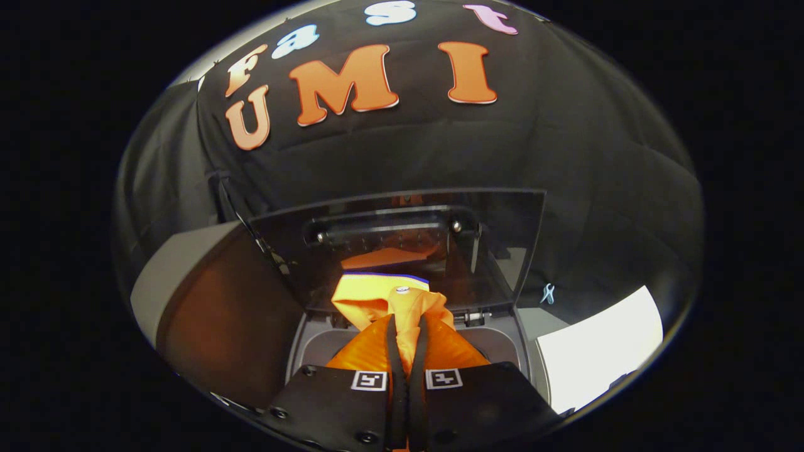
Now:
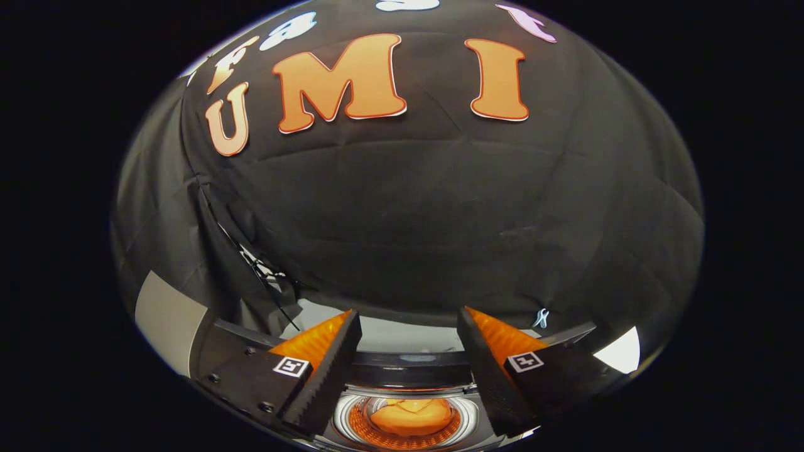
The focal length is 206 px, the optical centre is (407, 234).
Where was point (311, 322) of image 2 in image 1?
hidden
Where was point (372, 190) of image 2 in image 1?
[376, 168]
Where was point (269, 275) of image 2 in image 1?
[282, 263]
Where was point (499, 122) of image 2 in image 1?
[472, 106]
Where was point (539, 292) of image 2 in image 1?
[542, 265]
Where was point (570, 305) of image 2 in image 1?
[573, 276]
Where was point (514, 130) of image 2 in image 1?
[486, 111]
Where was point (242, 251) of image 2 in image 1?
[258, 239]
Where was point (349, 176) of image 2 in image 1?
[357, 157]
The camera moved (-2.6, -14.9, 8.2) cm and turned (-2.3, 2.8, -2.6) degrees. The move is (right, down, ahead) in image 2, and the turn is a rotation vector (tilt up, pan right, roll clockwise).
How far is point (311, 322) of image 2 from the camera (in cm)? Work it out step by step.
In image 1: hidden, so can't triangulate
Depth by eye ~ 116.0 cm
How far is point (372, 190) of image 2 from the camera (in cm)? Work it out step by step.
In image 1: (376, 168)
Lens distortion: too large to triangulate
Depth by eye ~ 57.3 cm
